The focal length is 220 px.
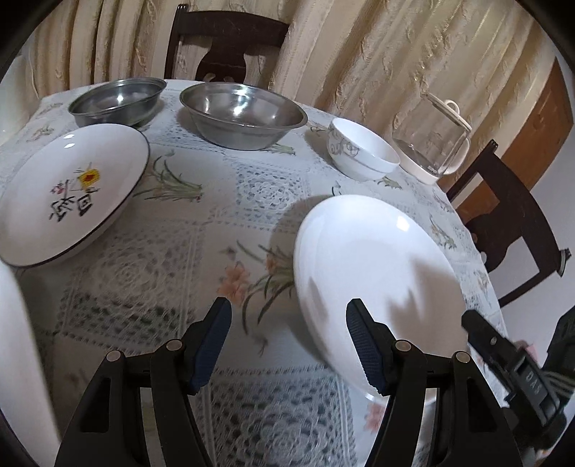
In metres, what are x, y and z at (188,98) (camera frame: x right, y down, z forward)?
(-0.124, -0.179, 0.211)

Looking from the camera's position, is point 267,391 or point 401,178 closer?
point 267,391

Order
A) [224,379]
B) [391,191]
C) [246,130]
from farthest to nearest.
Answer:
[391,191]
[246,130]
[224,379]

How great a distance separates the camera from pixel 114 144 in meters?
0.154

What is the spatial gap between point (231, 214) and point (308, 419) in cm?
16.8

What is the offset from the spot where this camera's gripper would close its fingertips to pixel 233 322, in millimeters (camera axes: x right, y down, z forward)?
(-35, 16, 2)

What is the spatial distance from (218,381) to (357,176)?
0.933ft

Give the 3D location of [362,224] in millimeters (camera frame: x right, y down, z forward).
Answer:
(75, -20, 217)

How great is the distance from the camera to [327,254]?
0.188 meters

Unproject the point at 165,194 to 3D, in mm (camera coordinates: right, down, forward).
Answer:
(-109, -43, 171)

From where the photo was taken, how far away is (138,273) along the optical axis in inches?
4.92

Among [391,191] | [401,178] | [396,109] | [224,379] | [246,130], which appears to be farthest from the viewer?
[396,109]

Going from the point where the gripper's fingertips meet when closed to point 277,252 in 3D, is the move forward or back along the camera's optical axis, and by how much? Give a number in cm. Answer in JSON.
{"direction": "forward", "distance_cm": 4.7}

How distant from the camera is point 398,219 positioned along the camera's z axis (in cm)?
22.7

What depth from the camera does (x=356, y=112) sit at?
0.696 meters

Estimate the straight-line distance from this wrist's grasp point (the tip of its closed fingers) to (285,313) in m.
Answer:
0.023

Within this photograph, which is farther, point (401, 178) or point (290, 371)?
point (401, 178)

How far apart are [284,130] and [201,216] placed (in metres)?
0.129

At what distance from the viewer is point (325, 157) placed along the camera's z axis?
0.306 metres

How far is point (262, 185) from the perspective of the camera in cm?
22.1

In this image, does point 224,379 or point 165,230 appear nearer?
point 224,379

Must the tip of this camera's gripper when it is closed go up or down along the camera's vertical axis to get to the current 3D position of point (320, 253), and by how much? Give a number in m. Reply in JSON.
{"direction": "up", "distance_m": 0.027}

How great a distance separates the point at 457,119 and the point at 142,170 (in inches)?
20.90

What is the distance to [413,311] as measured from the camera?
19.0 cm

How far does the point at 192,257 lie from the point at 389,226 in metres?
0.199

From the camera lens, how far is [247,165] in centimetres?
23.3

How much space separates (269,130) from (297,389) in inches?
9.15
